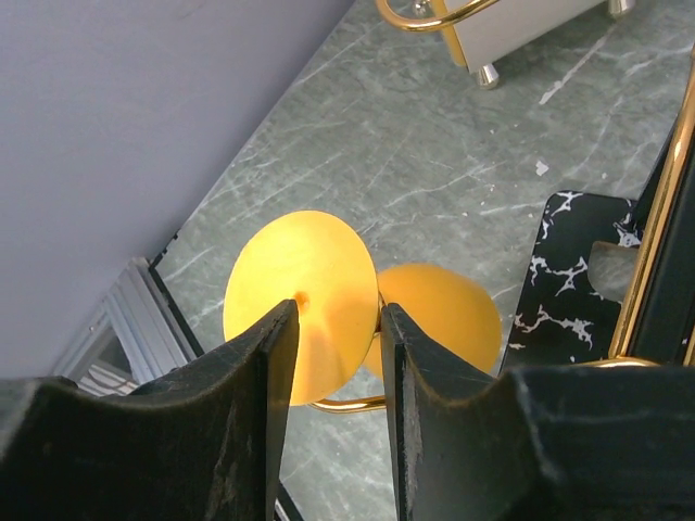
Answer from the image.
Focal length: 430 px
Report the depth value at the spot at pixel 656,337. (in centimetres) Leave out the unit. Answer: 11.3
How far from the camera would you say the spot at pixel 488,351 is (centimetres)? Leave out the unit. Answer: 25.3
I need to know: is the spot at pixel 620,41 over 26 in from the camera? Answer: no
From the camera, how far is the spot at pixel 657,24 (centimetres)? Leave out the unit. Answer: 37.4
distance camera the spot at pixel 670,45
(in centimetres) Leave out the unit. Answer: 36.7
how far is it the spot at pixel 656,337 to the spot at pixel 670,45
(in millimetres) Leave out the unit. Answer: 380
